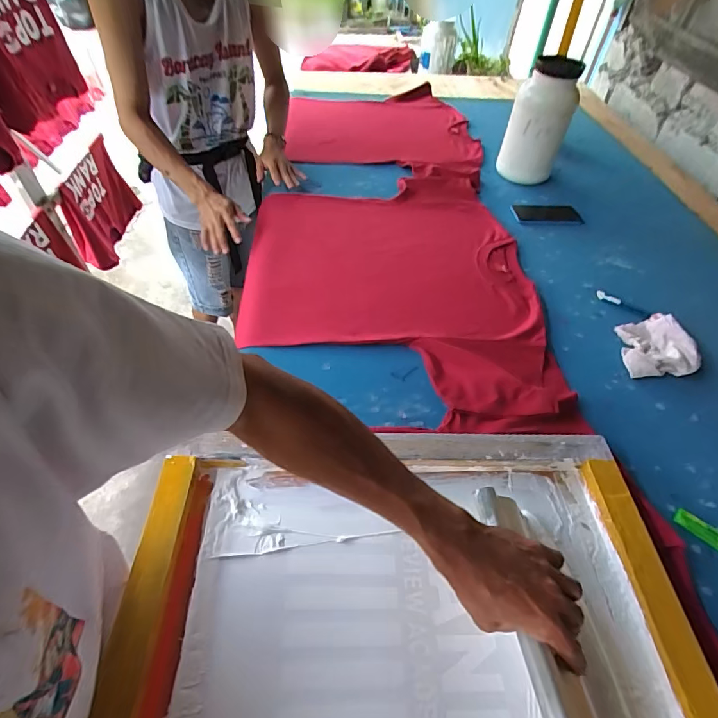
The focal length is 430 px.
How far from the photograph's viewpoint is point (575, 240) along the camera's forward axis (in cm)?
102.3

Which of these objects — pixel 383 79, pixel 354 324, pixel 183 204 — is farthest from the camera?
pixel 383 79

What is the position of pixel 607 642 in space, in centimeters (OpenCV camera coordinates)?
(27.1, 30.8, 46.3)

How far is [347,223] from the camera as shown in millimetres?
1011

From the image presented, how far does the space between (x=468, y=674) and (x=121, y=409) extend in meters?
0.439

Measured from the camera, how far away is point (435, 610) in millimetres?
483

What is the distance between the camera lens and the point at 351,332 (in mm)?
766

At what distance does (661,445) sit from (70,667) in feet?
2.479

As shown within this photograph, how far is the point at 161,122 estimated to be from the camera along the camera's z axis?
101.2 cm

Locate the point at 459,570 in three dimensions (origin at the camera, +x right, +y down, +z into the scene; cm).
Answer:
(8.8, 18.5, 37.3)

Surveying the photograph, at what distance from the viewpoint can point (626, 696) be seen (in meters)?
0.434

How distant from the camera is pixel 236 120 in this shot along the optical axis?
1.092 m

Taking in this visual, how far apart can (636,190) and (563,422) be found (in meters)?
0.977

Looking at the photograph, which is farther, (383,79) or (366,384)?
(383,79)

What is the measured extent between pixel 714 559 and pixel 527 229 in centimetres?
76.3

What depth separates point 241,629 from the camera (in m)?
0.461

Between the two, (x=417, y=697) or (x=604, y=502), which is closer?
(x=417, y=697)

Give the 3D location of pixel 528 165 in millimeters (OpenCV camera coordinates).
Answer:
(459, -525, 1150)

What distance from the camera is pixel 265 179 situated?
1104 mm

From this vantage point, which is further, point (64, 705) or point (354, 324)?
point (354, 324)

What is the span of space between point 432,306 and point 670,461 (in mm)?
451

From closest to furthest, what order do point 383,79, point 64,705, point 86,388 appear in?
point 86,388 → point 64,705 → point 383,79

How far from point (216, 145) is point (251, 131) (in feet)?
0.444
